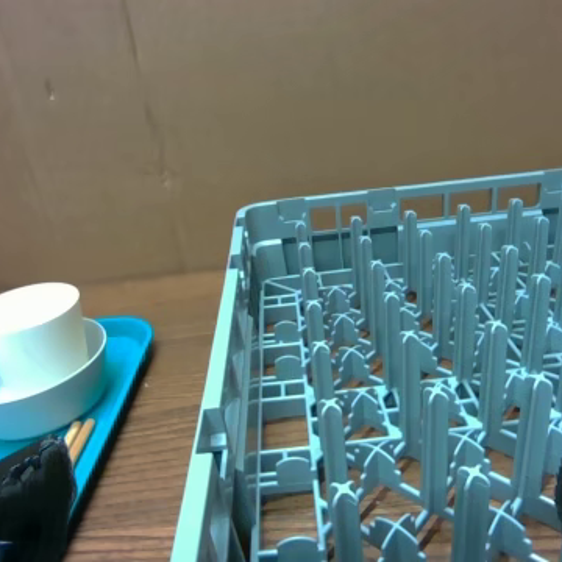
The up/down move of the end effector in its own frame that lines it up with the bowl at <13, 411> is 15.9 cm down.
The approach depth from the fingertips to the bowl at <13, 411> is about 20.9 cm.
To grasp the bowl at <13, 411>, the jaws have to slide left.
